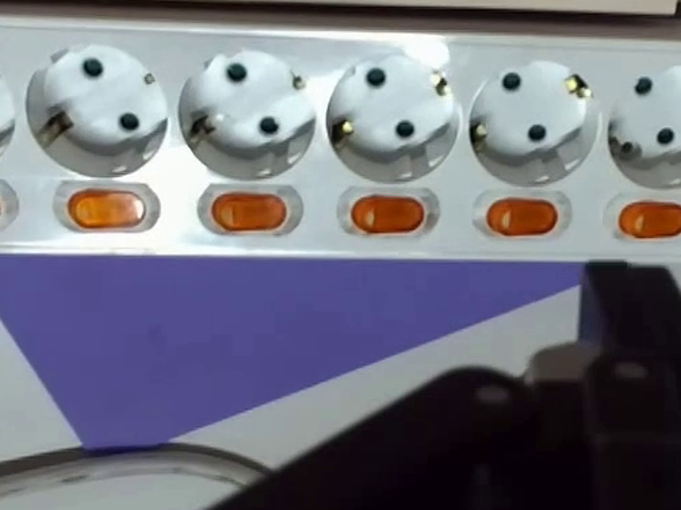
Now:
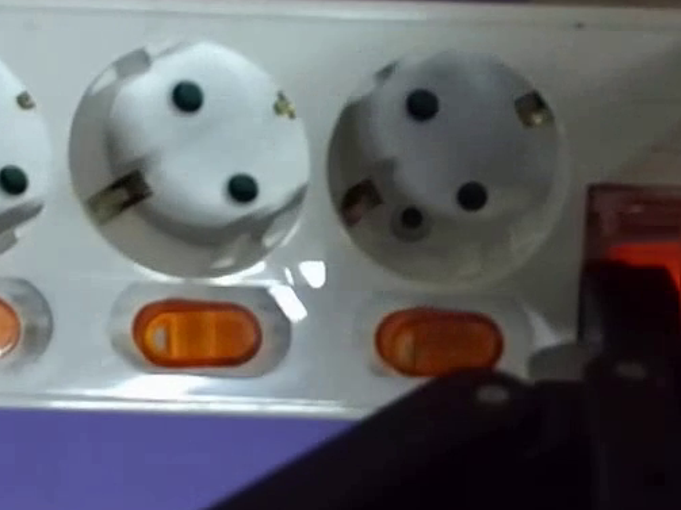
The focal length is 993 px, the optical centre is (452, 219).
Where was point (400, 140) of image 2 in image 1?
[629, 105]
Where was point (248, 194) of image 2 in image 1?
[539, 136]
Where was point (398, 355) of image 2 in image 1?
[635, 227]
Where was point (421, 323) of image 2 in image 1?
[646, 210]
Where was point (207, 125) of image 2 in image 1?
[521, 97]
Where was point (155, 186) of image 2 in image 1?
[487, 132]
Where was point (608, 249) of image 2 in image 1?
out of view
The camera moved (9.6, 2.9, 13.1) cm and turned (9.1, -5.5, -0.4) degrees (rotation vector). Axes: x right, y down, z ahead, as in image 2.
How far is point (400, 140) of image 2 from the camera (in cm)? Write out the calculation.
In image 1: (629, 105)
Lens distortion: small
Corrected for the turn = (629, 105) rotated by (-9.1, 5.5, 0.4) degrees = (729, 264)
Disparity in x = 729 - 400 = 329 px
Pixels from centre = 729 - 452 = 277 px
Depth = (focal length * move right - pixels from centre * move ahead) / disparity = (993 * 9.6 - 277 * 13.1) / 329 = (9532.8 - 3628.7) / 329 = 5904.1 / 329 = 17.9 cm
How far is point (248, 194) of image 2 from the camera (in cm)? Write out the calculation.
In image 1: (539, 136)
Lens distortion: small
Corrected for the turn = (539, 136) rotated by (-9.1, 5.5, 0.4) degrees = (636, 295)
Disparity in x = 636 - 248 = 388 px
Pixels from centre = 636 - 452 = 184 px
Depth = (focal length * move right - pixels from centre * move ahead) / disparity = (993 * 9.6 - 184 * 13.1) / 388 = (9532.8 - 2410.4) / 388 = 7122.4 / 388 = 18.4 cm
